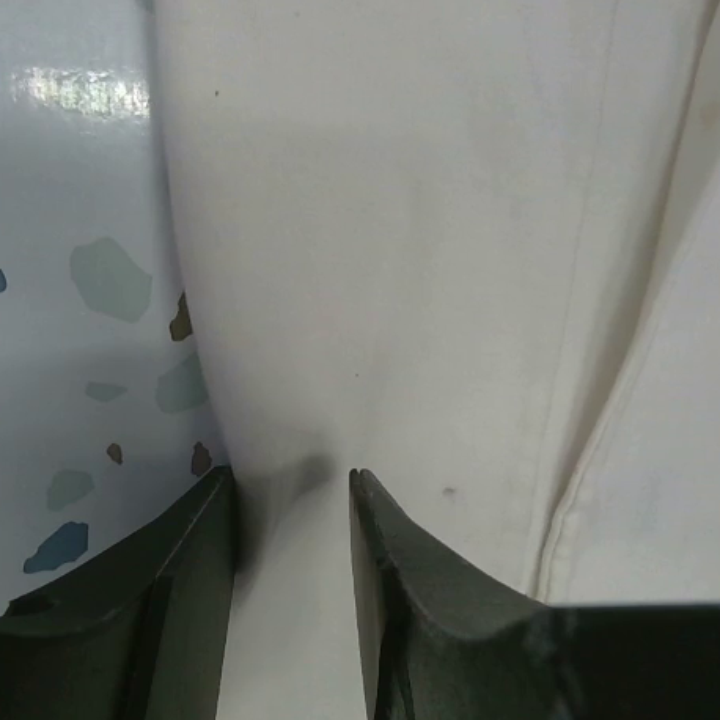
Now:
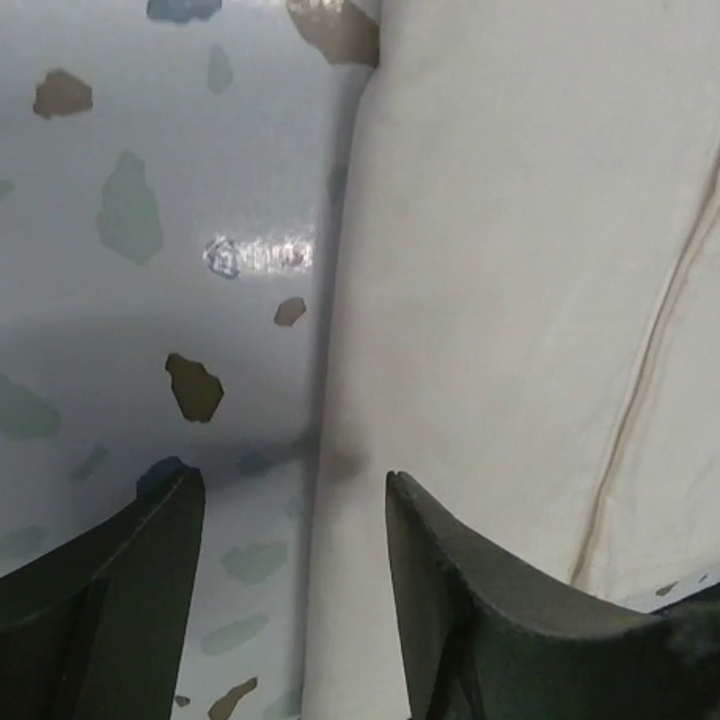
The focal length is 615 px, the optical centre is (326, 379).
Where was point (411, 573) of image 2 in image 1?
on the gripper
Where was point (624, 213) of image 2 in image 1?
hidden
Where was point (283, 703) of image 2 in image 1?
out of view
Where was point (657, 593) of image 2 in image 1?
out of view
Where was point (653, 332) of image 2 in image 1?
hidden
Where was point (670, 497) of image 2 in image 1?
out of view
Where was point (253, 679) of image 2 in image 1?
out of view
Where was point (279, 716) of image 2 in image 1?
out of view
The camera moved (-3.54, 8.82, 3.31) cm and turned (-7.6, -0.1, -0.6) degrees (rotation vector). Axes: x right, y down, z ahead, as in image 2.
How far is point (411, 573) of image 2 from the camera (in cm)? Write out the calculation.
In image 1: it moves with the camera, so can't triangulate
Depth ≈ 10.5 cm
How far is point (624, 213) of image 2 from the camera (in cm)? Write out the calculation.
In image 1: hidden, so can't triangulate
Depth ≈ 17.7 cm
